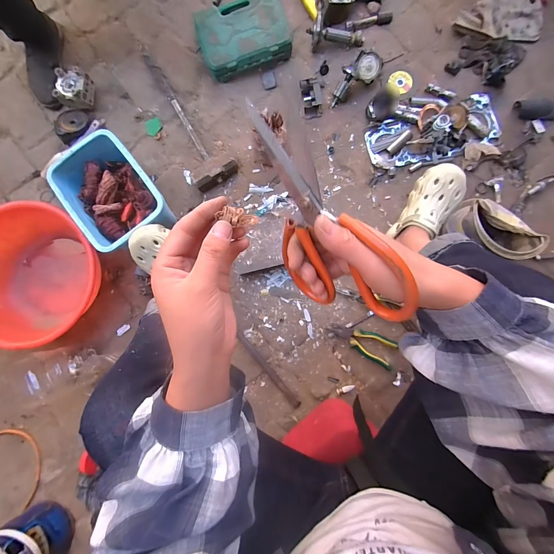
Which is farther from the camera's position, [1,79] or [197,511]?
[1,79]

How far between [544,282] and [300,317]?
51.3 cm

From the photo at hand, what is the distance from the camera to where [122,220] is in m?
0.715

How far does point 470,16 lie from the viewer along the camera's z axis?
725 mm

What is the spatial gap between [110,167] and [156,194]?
0.182m

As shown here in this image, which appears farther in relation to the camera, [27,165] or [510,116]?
[27,165]

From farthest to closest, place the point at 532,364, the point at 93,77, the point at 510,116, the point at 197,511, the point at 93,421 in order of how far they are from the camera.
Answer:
the point at 93,77 > the point at 510,116 > the point at 93,421 > the point at 197,511 > the point at 532,364

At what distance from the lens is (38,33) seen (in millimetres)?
760

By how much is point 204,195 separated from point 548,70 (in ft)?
2.980

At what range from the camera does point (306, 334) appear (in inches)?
31.13

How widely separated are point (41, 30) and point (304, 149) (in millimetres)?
758

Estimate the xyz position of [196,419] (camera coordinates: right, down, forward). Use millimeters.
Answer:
(-69, 122, 248)

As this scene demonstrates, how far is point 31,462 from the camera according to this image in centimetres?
81.6

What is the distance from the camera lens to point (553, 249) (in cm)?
73.2

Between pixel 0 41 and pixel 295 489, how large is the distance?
135.7cm

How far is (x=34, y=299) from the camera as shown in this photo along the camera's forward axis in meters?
0.803

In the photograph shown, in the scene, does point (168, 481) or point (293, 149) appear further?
point (293, 149)

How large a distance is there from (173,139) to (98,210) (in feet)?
0.953

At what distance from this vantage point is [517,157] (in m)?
0.713

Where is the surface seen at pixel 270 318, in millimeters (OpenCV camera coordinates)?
(-18, 113, 789)

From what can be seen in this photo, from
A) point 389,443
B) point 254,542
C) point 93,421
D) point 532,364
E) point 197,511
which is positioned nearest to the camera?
point 532,364

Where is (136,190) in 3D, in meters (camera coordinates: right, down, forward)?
(-0.340, -0.211, 0.704)

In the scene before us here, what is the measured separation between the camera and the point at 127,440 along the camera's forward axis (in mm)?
297
